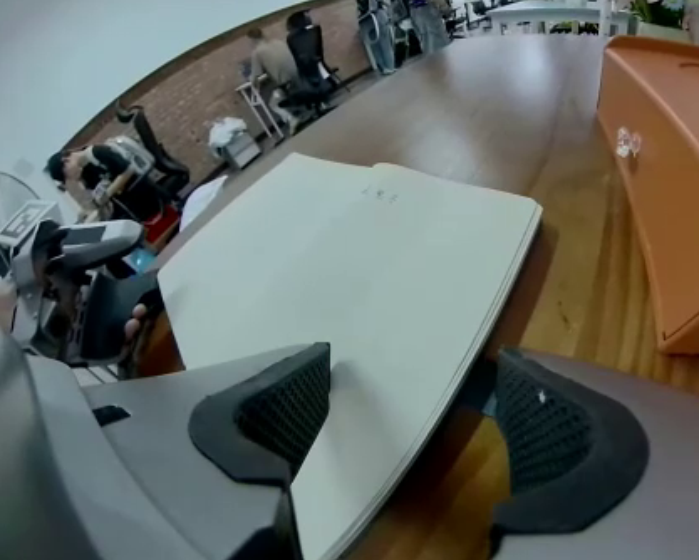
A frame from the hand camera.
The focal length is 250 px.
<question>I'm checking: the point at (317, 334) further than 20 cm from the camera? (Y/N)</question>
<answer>N</answer>
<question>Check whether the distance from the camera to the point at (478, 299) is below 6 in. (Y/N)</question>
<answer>Y</answer>
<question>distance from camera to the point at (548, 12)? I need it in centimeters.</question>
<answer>54.9 cm</answer>
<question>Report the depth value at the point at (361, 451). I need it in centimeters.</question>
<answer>9.8 cm</answer>
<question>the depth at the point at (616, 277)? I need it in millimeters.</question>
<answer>84 mm</answer>
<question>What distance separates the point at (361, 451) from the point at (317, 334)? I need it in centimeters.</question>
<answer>6.0 cm</answer>
